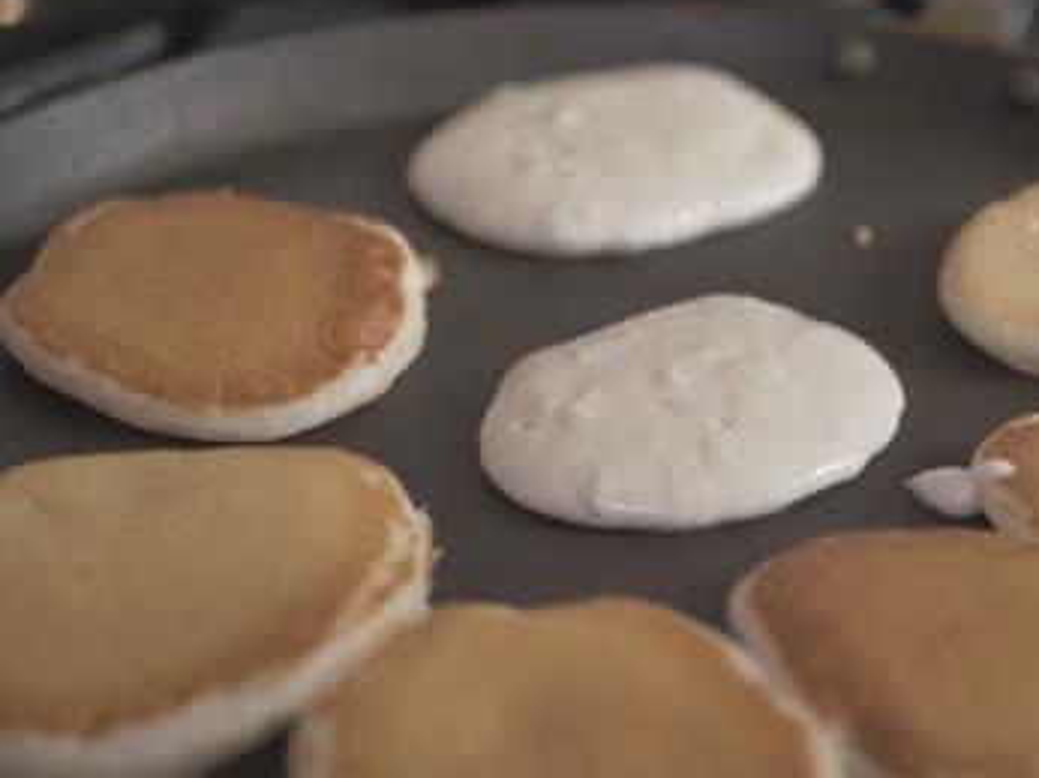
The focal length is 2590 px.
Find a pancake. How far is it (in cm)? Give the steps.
Location: (689, 416)
Opposite edges: (478, 443), (902, 389)
Size in the image = √((902 - 478)² + (443 - 389)²) = 427 px
True size ≈ 7.5 cm
Depth = focal length × true size / size in the image = 2590 × 7.5 / 427 = 45.5 cm
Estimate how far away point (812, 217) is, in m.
0.518
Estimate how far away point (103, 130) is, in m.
0.524
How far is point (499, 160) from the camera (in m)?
0.521
